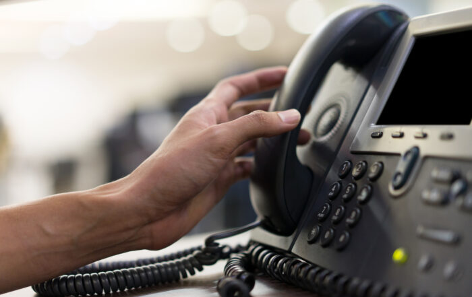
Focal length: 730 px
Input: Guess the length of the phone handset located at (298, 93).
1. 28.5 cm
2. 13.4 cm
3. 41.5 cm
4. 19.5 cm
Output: 4.
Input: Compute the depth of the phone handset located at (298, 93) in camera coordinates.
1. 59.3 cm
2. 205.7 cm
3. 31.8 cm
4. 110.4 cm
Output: 1.
